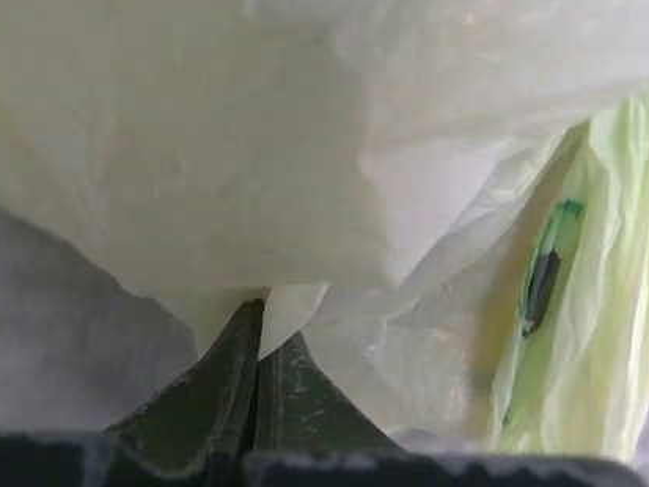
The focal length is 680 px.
[request] Which one's nearer, the surface at (29, 278) or the surface at (462, 329)? Answer in a sentence.
[reply] Of the surface at (462, 329) and the surface at (29, 278), the one nearer the lens is the surface at (29, 278).
[request] If you stretched a string from the surface at (5, 355) straight to the surface at (613, 445), how long would it be? Answer in a sentence.
[reply] The distance separating the surface at (5, 355) and the surface at (613, 445) is roughly 0.156m.
[request] Compute the depth of the surface at (96, 297) in camera coordinates. Answer in a sentence.
[reply] The distance from the camera to the surface at (96, 297) is 0.163m.
[request] Say the depth of the surface at (5, 355). Answer in a sentence.
[reply] The depth of the surface at (5, 355) is 0.151m.
